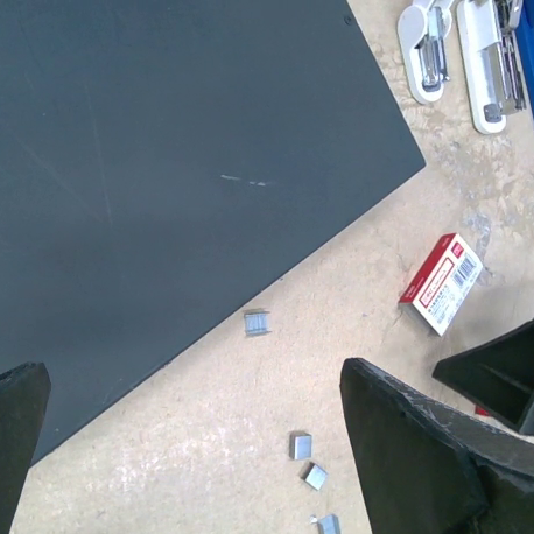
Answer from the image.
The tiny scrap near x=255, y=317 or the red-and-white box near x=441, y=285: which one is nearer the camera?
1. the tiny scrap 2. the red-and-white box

1.

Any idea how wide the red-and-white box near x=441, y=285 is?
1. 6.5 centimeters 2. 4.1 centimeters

2.

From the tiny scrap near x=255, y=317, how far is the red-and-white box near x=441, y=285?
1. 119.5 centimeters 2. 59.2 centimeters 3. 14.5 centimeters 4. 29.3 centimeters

3.

